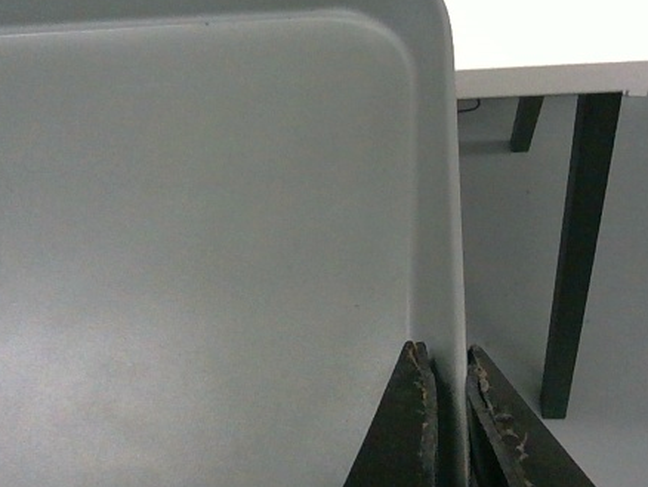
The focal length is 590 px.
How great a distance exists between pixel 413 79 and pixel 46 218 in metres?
0.090

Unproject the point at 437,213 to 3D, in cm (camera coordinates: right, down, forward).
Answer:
(2.3, -0.6, 11.7)

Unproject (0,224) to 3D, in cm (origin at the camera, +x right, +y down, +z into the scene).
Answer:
(-6.9, -0.4, 13.4)

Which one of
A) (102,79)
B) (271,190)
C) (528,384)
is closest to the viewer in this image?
(271,190)

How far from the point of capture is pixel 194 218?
12.8 cm

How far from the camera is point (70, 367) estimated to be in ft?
0.378

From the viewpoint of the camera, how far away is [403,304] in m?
0.112

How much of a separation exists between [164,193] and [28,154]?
0.121ft

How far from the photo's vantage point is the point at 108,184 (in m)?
0.136

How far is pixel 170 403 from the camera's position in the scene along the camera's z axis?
10.9 cm

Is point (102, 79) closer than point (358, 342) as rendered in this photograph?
No

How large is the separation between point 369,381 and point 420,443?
0.033 m

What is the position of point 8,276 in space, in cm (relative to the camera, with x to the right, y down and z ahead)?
(-6.4, 0.7, 12.7)

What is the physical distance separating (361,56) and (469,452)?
10.1cm

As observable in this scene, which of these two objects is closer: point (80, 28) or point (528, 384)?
point (80, 28)

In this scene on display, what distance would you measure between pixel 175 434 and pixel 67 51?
110 millimetres

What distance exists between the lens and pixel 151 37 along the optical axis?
15.9cm

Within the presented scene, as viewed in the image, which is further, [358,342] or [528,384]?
[528,384]

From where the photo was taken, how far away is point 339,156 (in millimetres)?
131

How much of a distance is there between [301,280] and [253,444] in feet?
0.103

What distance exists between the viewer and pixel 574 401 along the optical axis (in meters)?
0.906

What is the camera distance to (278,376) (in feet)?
0.357

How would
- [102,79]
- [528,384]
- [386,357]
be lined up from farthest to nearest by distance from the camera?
[528,384]
[102,79]
[386,357]
